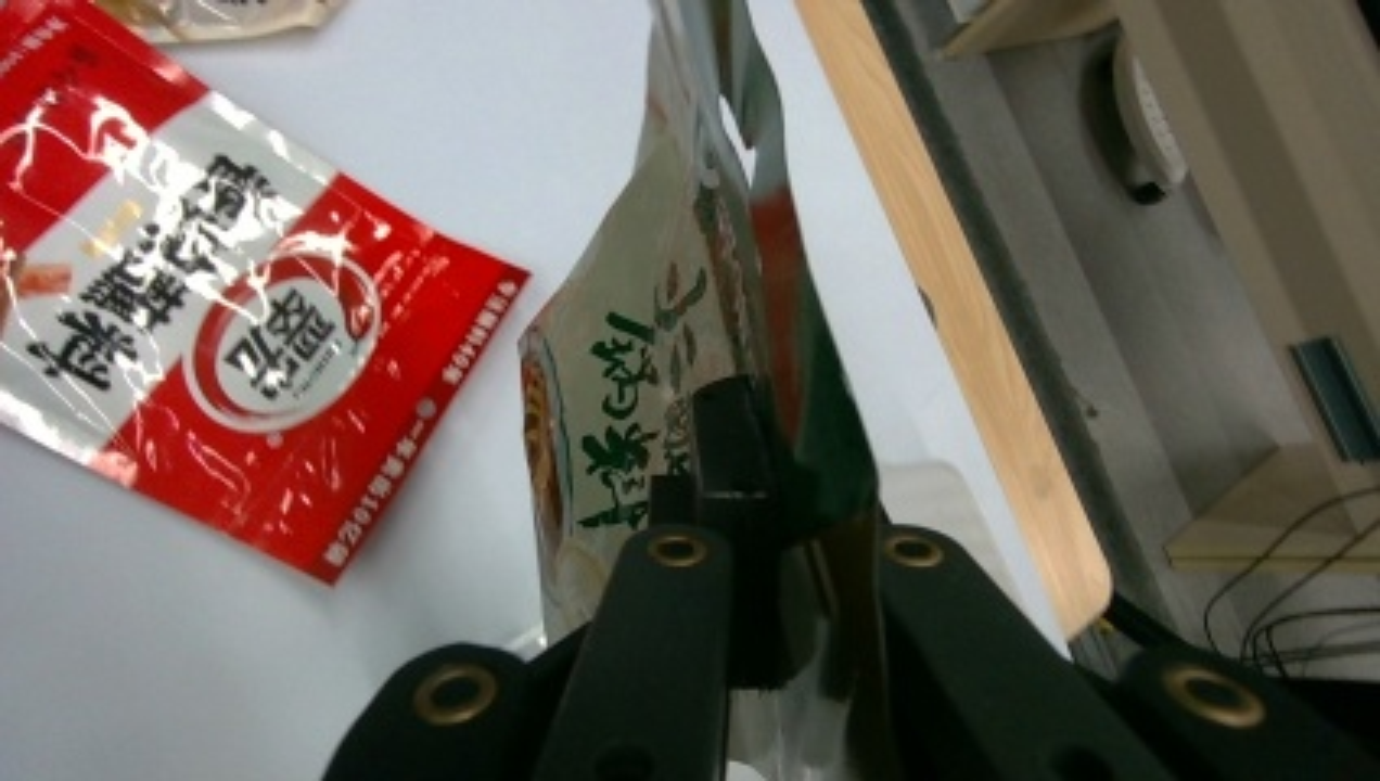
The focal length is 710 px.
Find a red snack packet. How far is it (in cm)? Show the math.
Position in the image: (245, 310)
Edge pixels: (70, 457), (271, 130)
Size in pixels = √((271 - 70)² + (457 - 130)²) = 384 px
Actual size ≈ 15.5 cm
Depth = focal length × actual size / size in pixels = 710 × 15.5 / 384 = 28.7 cm
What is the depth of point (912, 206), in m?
0.51
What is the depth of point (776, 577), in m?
0.08
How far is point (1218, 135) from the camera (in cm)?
114.9
